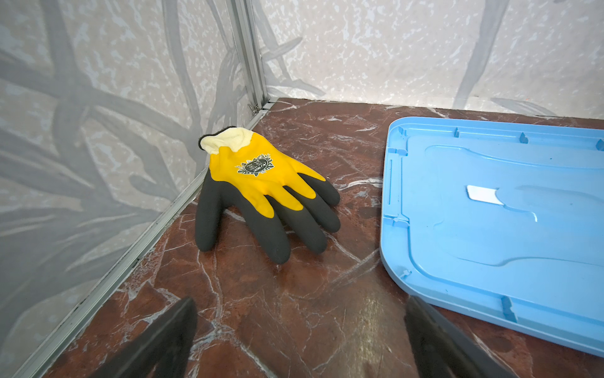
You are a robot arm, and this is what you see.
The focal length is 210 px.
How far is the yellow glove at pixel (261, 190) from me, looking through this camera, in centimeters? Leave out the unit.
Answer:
21.7
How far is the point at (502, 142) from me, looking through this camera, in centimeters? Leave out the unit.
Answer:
27.3
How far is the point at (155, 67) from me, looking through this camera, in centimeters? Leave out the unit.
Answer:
27.7
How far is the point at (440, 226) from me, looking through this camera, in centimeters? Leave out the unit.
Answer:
20.0
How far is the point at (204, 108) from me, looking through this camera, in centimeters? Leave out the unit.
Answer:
36.3
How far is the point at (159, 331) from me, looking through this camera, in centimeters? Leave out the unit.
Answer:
7.4
